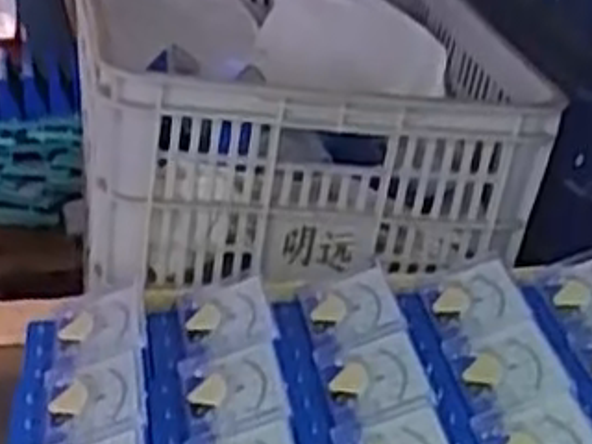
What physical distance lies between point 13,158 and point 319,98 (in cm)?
101.9

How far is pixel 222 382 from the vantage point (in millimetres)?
760

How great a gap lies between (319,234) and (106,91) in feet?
0.743

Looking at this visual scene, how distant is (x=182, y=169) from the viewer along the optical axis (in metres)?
0.994

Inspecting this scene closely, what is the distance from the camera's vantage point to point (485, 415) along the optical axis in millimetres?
756

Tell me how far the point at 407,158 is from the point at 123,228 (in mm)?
255

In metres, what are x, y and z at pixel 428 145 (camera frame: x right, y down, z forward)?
(0.111, -0.065, 0.996)

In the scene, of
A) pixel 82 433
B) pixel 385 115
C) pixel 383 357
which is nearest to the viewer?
pixel 82 433

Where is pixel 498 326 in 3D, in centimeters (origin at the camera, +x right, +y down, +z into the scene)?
(14.5, 7.5, 84.4)

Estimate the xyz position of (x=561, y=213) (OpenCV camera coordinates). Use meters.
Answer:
(0.232, -0.007, 1.037)

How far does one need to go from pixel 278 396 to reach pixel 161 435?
0.088 meters

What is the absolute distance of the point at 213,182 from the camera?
0.995 meters

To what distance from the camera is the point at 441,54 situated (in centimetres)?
121.2

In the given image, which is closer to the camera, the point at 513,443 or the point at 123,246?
the point at 513,443

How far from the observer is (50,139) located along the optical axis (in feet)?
6.073

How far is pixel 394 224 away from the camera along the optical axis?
3.407ft

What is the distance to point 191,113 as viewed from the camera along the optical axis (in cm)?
94.2

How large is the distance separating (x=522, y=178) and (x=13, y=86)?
121.6 centimetres

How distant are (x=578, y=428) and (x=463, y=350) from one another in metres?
0.119

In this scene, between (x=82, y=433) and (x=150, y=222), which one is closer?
(x=82, y=433)

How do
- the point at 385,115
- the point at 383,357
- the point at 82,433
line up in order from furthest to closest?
the point at 385,115
the point at 383,357
the point at 82,433

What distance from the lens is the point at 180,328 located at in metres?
0.849

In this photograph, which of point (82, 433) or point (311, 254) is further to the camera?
point (311, 254)
